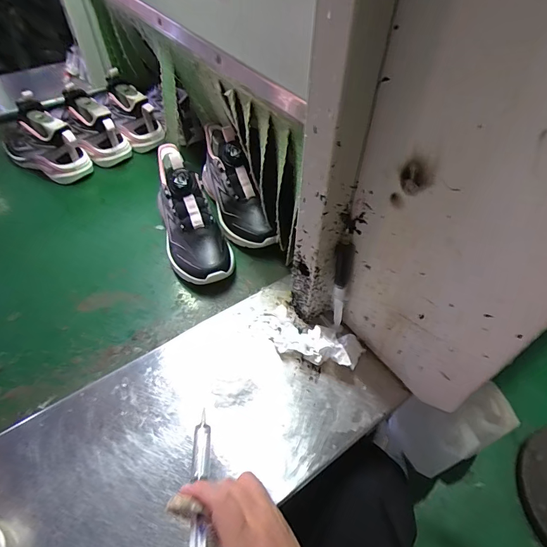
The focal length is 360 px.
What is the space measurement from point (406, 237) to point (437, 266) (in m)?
0.04

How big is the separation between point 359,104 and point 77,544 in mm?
466

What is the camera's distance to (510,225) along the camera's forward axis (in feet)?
0.82

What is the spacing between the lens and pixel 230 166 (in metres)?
0.60

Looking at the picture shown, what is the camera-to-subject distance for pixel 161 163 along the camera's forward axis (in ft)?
1.98

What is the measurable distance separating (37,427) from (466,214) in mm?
489

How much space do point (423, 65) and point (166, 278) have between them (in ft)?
1.50

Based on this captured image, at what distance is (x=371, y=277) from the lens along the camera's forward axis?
0.41 metres

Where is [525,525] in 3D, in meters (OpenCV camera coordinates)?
(0.653, 0.653, 0.942)

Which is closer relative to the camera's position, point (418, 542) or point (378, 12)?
point (378, 12)

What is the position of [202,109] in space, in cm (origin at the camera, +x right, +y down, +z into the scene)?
(-12.6, -29.2, 64.5)

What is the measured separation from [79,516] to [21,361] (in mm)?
228

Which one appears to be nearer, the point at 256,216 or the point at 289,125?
the point at 289,125

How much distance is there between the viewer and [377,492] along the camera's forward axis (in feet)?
1.35

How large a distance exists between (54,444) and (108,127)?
0.57 m

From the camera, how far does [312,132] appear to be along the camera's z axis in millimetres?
314

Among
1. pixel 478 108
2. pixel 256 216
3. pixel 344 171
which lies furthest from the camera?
pixel 256 216

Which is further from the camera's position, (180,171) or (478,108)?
(180,171)

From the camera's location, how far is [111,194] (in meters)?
0.78

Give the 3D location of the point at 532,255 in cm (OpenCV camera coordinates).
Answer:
(17.6, -1.2, 24.7)

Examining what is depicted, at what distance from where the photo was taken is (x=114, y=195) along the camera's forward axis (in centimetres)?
78.2

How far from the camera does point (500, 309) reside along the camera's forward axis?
0.29 metres

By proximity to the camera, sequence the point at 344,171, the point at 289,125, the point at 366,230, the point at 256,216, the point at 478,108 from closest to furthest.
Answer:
the point at 478,108, the point at 344,171, the point at 366,230, the point at 289,125, the point at 256,216
